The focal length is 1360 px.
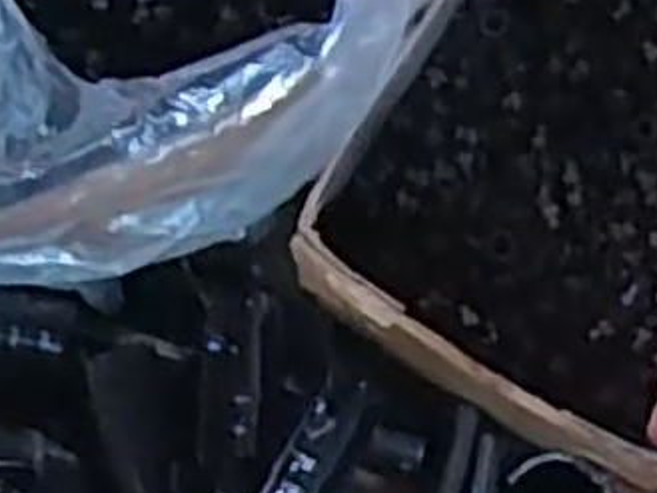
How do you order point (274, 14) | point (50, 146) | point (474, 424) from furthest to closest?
point (274, 14), point (474, 424), point (50, 146)

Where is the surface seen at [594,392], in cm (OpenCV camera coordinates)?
(8.6, 4.7, 44.4)

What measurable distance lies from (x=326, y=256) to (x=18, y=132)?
0.095 meters

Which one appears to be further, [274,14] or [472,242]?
[274,14]

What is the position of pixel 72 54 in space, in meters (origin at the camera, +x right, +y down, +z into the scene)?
(-0.092, -0.069, 0.488)

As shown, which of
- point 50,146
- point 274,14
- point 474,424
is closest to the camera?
point 50,146

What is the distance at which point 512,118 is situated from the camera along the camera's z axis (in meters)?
0.459

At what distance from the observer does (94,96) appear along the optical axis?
1.239ft

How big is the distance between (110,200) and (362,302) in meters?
0.079

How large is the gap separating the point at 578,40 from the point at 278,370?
0.506ft

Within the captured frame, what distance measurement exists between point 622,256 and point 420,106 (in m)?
0.083

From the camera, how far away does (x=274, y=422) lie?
461mm

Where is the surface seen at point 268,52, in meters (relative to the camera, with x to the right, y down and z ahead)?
(-0.017, -0.055, 0.382)

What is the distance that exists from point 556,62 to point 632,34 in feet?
0.097

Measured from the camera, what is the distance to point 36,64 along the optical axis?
1.272ft

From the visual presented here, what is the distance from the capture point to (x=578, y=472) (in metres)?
0.281

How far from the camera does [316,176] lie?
423mm

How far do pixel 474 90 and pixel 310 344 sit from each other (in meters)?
0.102

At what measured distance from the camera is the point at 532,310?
17.52 inches

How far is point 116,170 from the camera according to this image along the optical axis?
381mm

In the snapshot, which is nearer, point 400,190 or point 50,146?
point 50,146

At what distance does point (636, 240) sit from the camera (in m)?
0.451
